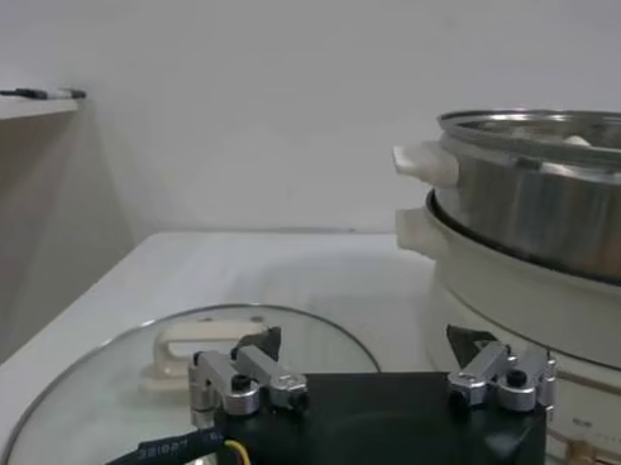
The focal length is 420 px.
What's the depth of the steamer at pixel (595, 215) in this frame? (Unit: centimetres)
21.4

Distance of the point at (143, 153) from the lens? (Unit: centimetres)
67.4

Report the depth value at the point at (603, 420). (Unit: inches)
9.5

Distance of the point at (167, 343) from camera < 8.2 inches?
no

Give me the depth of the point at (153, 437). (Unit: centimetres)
31.6

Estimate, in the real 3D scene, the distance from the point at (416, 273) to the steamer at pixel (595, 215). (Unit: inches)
13.5

